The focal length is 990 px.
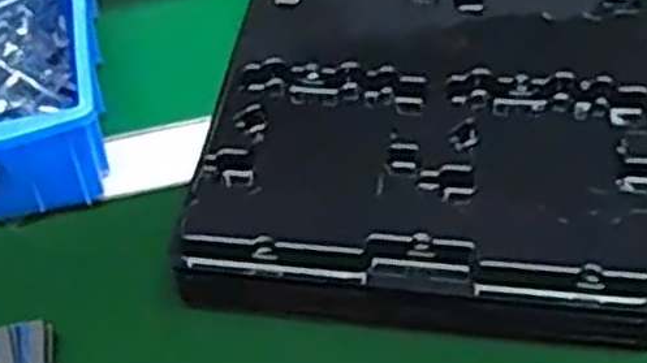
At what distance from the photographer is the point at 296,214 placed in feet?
1.395

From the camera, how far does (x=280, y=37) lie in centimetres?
55.2

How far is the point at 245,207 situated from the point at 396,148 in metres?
0.079

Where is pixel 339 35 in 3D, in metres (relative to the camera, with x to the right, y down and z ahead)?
(0.008, -0.084, 0.565)

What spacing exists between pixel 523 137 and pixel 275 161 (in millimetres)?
121

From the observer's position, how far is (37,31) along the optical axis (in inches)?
20.85

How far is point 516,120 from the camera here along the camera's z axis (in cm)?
49.1

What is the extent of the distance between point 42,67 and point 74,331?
0.156 m

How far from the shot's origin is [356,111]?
496 millimetres

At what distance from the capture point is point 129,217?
48.4cm

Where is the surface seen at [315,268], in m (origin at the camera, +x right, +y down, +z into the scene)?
(-0.004, 0.037, 0.417)

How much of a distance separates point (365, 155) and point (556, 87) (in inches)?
4.00

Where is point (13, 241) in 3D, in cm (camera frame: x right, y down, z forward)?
(-15.5, 3.0, 48.2)

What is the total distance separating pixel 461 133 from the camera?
46.7 centimetres

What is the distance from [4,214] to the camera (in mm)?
484

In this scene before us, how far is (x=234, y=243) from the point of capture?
42.0cm

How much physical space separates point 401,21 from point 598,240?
0.208 m
